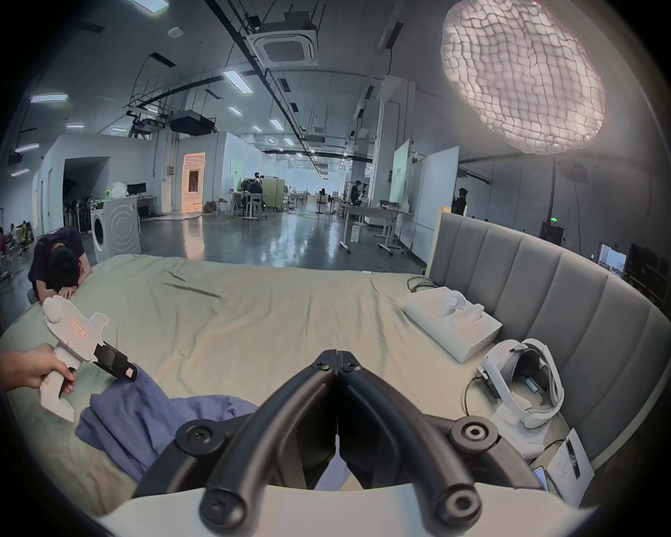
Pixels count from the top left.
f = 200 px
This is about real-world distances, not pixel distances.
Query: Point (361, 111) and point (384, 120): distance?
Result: ~132cm
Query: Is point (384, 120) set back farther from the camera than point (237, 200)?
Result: No
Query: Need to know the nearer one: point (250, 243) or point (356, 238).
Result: Point (250, 243)
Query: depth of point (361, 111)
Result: ~549cm
